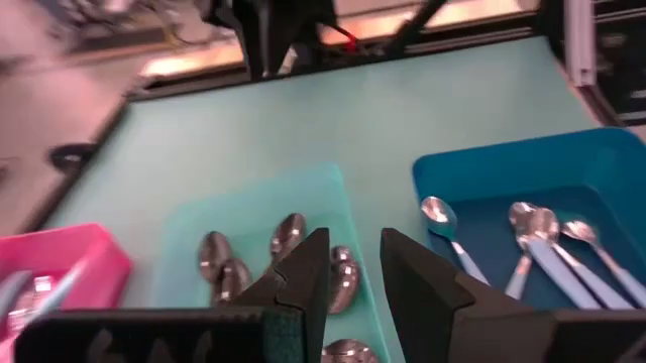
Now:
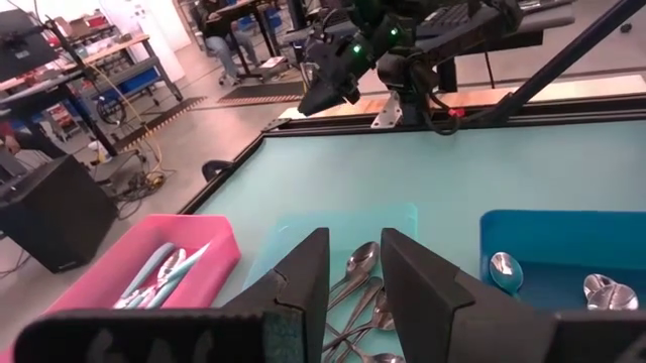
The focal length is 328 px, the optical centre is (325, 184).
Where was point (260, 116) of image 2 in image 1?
[116, 75]
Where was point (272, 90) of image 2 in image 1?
[125, 39]
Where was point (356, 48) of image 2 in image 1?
out of view
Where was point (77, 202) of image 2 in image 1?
out of view
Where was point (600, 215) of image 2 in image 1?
[521, 144]
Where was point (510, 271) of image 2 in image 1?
[444, 218]
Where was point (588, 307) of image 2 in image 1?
[518, 238]
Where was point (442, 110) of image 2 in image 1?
[338, 45]
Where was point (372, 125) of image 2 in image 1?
[263, 72]
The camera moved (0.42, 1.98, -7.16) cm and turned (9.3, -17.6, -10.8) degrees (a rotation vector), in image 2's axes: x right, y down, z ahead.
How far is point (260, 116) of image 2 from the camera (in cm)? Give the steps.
Same point in image 1: (116, 75)
Lens distortion: small
With the camera's turn undone = (116, 75) rotated by (-9.3, 17.6, 10.8) degrees = (258, 118)
Shift in x = 258 - 260 = -2 px, too small to triangulate
Depth ~ 348.4 cm
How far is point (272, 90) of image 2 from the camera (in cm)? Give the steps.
Same point in image 1: (125, 39)
Lens distortion: small
With the camera's turn undone = (125, 39) rotated by (-9.3, 17.6, 10.8) degrees = (271, 91)
Shift in x = 271 - 272 = -1 px, too small to triangulate
Depth ~ 405.0 cm
